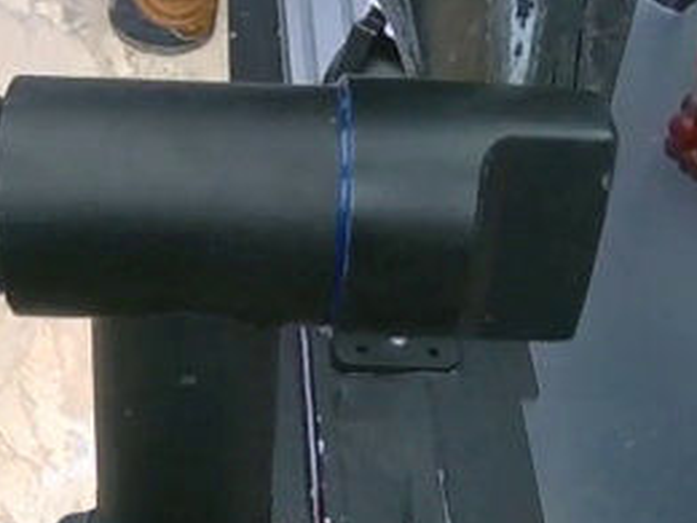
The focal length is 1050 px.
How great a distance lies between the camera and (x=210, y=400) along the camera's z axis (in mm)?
106

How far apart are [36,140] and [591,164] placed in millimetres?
50

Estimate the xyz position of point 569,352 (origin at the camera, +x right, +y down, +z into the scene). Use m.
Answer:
(0.122, 0.052, 0.598)

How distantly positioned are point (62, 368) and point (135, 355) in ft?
1.471

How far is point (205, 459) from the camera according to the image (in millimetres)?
109

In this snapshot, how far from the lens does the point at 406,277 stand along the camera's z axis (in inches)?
3.87

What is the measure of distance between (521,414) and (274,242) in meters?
0.486

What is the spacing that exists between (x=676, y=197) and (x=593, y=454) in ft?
0.715

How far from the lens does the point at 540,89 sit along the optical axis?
0.337 feet

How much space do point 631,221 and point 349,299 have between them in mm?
605

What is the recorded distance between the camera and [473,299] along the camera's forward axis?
0.100 m

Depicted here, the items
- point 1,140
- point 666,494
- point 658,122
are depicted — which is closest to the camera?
point 1,140

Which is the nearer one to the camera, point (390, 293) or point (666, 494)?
point (390, 293)

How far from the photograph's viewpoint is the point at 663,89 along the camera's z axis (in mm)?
772

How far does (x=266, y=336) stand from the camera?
0.351 feet

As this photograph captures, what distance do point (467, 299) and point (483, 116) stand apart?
17 mm

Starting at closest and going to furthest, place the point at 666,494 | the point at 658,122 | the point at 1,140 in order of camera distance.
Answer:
the point at 1,140 → the point at 666,494 → the point at 658,122

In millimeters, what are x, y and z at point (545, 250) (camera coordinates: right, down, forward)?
(18, -1, 100)

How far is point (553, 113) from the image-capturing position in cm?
10.0

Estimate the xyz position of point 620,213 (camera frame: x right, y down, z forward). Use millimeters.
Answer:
(168, -28, 680)

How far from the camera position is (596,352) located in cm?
60.2

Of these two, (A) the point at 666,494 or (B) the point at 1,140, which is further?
(A) the point at 666,494
